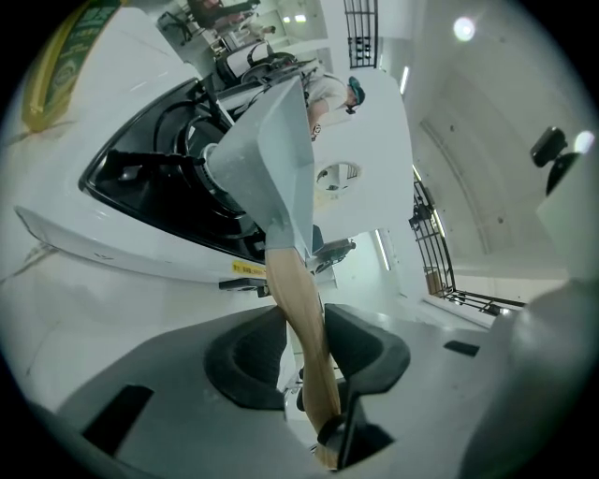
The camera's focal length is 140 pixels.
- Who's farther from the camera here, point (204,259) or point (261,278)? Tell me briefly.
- That's point (261,278).
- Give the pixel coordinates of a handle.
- (299,310)
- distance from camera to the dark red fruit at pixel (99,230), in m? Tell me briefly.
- The camera can't see the dark red fruit from here.
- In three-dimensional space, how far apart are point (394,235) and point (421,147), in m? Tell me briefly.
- Looks like 5.29 m.
